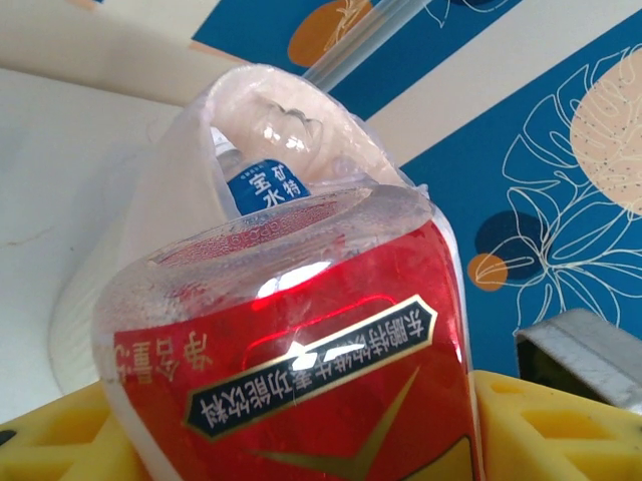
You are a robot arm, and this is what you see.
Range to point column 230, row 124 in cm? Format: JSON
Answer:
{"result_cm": 29.8}
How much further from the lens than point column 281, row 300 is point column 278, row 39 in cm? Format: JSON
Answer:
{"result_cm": 57.6}
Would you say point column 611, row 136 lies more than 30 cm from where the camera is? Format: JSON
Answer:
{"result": true}
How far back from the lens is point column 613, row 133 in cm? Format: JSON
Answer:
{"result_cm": 53.0}
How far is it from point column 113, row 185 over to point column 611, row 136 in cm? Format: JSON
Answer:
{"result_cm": 66.5}
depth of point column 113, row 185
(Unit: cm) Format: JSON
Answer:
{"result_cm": 50.2}
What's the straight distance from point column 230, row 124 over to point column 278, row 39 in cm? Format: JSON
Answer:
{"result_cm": 41.2}
